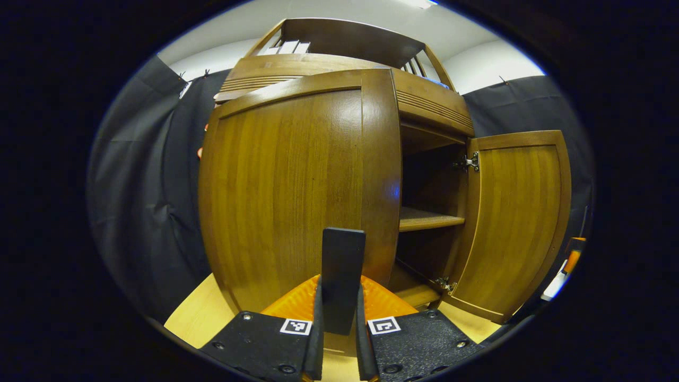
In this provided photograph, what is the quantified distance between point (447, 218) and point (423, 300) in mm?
276

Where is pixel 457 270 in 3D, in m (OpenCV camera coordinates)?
(0.306, 0.225, 0.314)

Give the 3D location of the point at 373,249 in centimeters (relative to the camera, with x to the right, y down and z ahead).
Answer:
(3.1, 5.5, 13.9)

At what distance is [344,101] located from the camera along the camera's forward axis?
14.6cm

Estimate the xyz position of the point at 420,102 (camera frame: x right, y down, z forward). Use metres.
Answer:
(0.163, -0.205, 0.262)

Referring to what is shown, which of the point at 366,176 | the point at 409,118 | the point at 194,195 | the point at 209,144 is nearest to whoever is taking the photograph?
the point at 366,176

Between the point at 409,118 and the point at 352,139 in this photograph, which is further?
the point at 409,118

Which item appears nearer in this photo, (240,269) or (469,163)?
(240,269)

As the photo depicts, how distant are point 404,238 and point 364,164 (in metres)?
0.572

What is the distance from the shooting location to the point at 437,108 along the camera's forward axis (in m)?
0.270

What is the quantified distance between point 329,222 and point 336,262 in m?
0.052

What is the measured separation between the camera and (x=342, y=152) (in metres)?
0.150

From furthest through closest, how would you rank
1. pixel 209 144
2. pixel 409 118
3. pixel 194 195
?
pixel 194 195, pixel 409 118, pixel 209 144

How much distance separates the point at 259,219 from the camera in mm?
174

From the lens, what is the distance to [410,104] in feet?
0.841

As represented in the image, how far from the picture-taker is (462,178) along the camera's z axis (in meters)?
0.334

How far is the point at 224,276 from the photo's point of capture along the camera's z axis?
204 mm

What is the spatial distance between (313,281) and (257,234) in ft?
0.317

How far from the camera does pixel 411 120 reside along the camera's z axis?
0.274m

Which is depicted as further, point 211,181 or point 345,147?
point 211,181

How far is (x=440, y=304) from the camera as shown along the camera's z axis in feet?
1.108

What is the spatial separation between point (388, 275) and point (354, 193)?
91mm

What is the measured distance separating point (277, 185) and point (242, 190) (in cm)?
5.4
